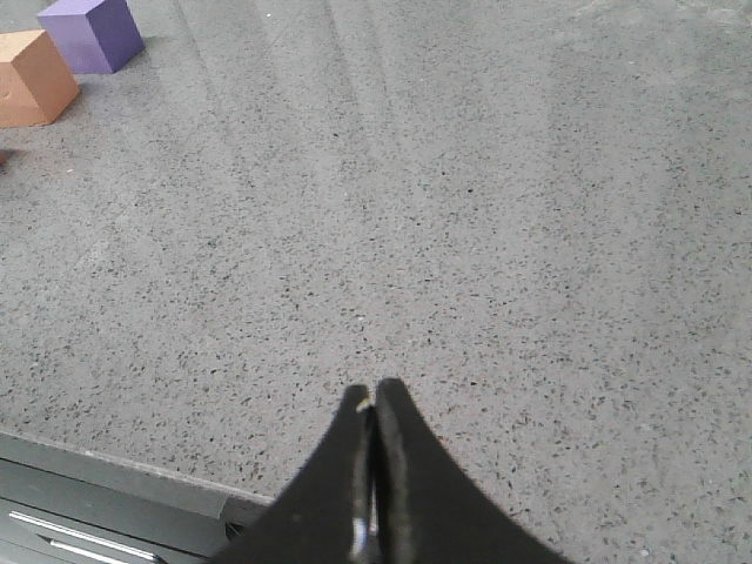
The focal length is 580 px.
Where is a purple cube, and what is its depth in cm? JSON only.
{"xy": [95, 34], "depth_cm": 56.1}
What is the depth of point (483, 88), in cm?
46.1
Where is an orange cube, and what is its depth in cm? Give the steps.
Pixel: (38, 82)
Edges: (39, 29), (39, 123)
Span in the image = 123 − 29 = 94 px
Actual span ≈ 8.1 cm
Depth = focal length × actual span ÷ span in the image = 580 × 8.1 ÷ 94 = 50.0 cm
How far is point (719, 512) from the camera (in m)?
0.217
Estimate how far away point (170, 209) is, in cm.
40.5
